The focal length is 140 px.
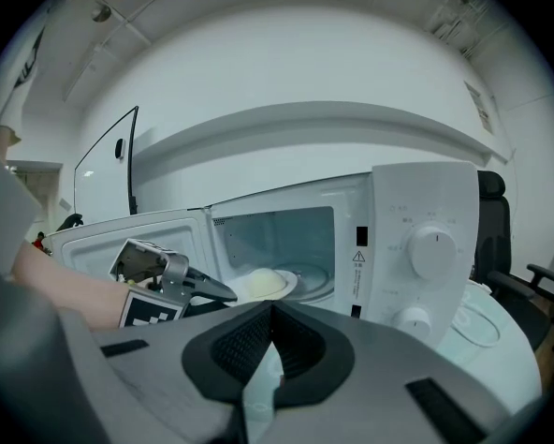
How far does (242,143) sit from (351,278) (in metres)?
0.786

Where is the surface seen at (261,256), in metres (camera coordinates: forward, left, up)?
(0.490, 0.055, -0.122)

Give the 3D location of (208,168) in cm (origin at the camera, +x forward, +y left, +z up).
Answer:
(74.4, 39.7, 31.6)

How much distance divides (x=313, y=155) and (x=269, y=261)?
0.551m

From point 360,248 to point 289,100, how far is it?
2.259 ft

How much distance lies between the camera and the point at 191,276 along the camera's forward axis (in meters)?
0.185

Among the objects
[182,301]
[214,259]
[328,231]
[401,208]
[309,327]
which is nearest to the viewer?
[309,327]

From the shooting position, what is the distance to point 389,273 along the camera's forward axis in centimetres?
10.4

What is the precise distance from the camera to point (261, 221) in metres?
0.503

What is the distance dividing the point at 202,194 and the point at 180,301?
30.09 inches

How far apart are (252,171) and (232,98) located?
0.387 meters

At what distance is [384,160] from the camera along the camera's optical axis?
0.622m

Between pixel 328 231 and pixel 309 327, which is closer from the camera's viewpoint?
pixel 309 327

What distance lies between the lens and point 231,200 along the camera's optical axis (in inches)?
9.93

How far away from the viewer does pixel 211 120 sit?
58.2 centimetres

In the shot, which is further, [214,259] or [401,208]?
[214,259]

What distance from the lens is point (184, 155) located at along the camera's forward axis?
75.1 centimetres

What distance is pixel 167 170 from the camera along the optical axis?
782 millimetres

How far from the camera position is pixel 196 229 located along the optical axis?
299 mm

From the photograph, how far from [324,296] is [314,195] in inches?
8.39

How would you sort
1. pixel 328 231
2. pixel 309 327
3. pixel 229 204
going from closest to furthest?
pixel 309 327
pixel 229 204
pixel 328 231

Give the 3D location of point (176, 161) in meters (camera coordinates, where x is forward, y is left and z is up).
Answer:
(0.764, 0.652, 0.402)
